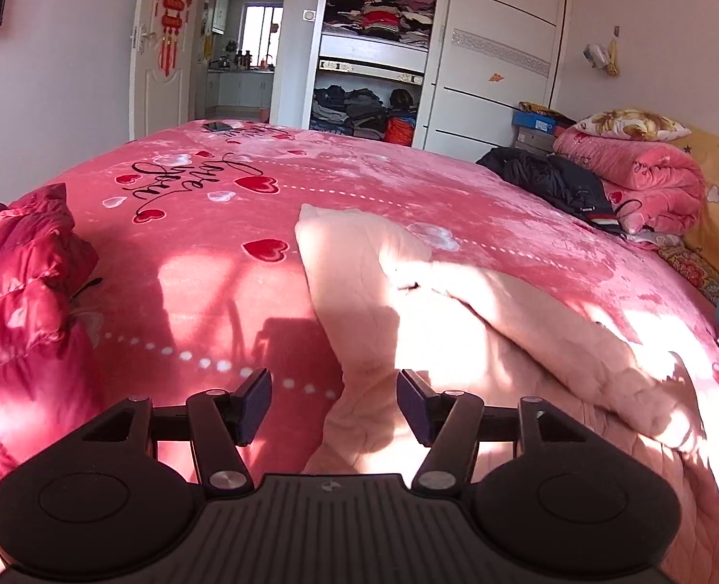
[INFO] more remote of point x=219, y=164 and point x=518, y=83: point x=518, y=83
[INFO] the white wardrobe at x=379, y=58 distance from lens: 1.9 meters
[INFO] front-most of point x=551, y=85, point x=202, y=363: point x=202, y=363
[INFO] measured depth of point x=564, y=135: 1.2 meters
[INFO] camera-to-point x=73, y=114 distance: 1.2 meters
